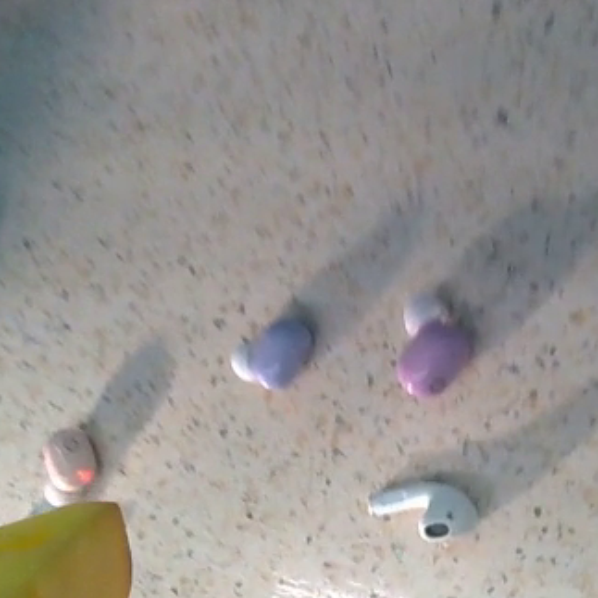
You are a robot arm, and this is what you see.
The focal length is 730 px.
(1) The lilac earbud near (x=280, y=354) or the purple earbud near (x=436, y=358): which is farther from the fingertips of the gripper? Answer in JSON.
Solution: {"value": "lilac earbud"}
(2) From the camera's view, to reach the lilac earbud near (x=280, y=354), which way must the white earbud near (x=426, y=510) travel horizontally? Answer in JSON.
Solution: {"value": "left"}
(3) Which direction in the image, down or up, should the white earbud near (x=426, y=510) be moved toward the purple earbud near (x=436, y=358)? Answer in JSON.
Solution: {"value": "up"}
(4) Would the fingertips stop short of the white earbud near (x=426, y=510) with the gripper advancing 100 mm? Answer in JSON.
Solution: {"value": false}
